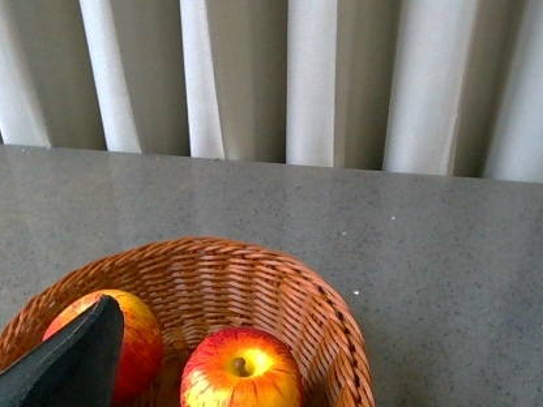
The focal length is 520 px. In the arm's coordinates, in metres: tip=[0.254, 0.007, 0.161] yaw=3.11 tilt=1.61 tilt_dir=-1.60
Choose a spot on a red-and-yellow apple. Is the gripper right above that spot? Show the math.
Red-and-yellow apple: pixel (141, 351)
Spot straight below the gripper: below the picture
Error right in the picture ≈ -0.089 m
Error up in the picture ≈ 0.163 m
Picture right, in the arm's axes = (cos(yaw), sin(yaw)) = (cos(3.11), sin(3.11)) = (-1.000, 0.032)
Picture up, in the arm's axes = (-sin(yaw), cos(yaw)) = (-0.032, -1.000)
Move = error right × picture right + error up × picture up = -0.089 × (-1.000, 0.032) + 0.163 × (-0.032, -1.000) = (0.084, -0.166) m
Goal = tip + move = (0.254, 0.007) + (0.084, -0.166) = (0.338, -0.159) m
Distance to move = √(0.084² + (-0.166)²) = 0.186 m
Lined up (within 0.02 m)? 0.186 ≥ 0.02, so no
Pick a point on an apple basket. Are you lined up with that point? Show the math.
Apple basket: pixel (201, 286)
Spot straight below the gripper: below the picture
Error right in the picture ≈ -0.065 m
Error up in the picture ≈ 0.259 m
Picture right, in the arm's axes = (cos(yaw), sin(yaw)) = (cos(3.11), sin(3.11)) = (-1.000, 0.032)
Picture up, in the arm's axes = (-sin(yaw), cos(yaw)) = (-0.032, -1.000)
Move = error right × picture right + error up × picture up = -0.065 × (-1.000, 0.032) + 0.259 × (-0.032, -1.000) = (0.057, -0.261) m
Goal = tip + move = (0.254, 0.007) + (0.057, -0.261) = (0.311, -0.254) m
Distance to move = √(0.057² + (-0.261)²) = 0.267 m
Lined up (within 0.02 m)? 0.267 ≥ 0.02, so no
